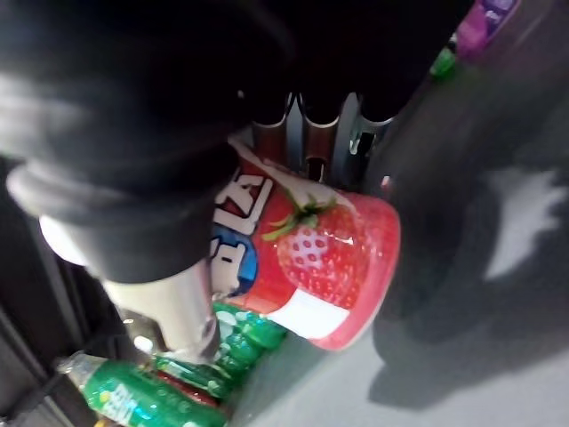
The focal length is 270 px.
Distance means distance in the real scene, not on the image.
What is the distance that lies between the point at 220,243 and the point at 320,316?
41 millimetres

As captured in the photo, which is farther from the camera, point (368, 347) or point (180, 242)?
point (368, 347)

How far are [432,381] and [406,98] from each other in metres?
0.091

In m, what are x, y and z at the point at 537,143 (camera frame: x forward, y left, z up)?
(0.085, -0.084, 0.026)

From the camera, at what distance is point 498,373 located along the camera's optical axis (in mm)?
65

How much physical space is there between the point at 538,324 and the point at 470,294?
23 mm

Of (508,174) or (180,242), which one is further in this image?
(508,174)

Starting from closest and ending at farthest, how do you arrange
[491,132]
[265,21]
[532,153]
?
1. [265,21]
2. [532,153]
3. [491,132]

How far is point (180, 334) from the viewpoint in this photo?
8.0 cm

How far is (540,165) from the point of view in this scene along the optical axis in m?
0.081

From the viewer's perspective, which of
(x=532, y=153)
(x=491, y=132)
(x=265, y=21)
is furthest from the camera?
(x=491, y=132)

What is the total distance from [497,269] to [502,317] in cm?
1.5

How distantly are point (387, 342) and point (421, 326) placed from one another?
0.020m

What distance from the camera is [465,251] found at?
0.094 m

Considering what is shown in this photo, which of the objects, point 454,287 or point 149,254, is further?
point 454,287

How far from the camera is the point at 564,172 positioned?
0.071 meters

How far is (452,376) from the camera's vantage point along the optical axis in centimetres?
7.7

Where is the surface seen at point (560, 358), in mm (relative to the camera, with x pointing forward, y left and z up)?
(54, -59, -28)

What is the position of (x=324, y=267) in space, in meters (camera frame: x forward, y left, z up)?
(0.086, -0.015, -0.014)

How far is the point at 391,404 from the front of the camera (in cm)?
9.5

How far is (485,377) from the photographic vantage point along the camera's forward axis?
0.068m

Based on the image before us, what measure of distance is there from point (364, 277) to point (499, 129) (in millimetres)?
85

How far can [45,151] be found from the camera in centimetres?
4.4
